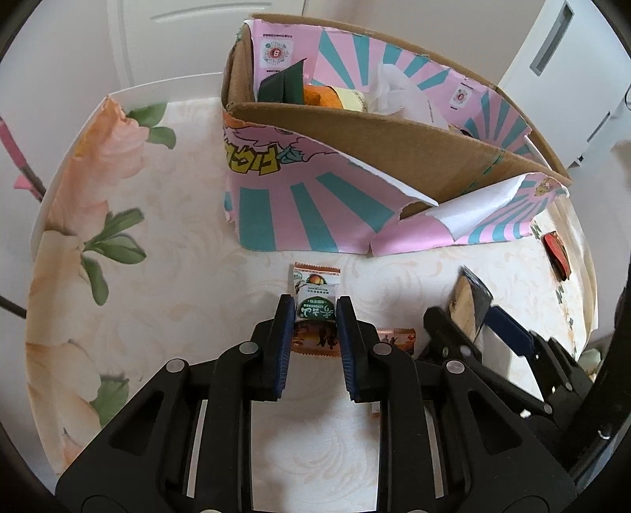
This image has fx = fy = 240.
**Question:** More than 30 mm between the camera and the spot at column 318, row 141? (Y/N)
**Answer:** Y

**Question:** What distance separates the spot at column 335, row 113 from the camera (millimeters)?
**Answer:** 69 mm

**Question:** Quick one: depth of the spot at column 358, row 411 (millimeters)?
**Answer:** 115 mm

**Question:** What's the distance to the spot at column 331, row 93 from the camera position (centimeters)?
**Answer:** 15.9 cm

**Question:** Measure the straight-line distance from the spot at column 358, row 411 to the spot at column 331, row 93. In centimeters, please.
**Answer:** 21.5 cm

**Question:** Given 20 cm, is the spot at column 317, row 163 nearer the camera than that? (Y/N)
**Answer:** Y

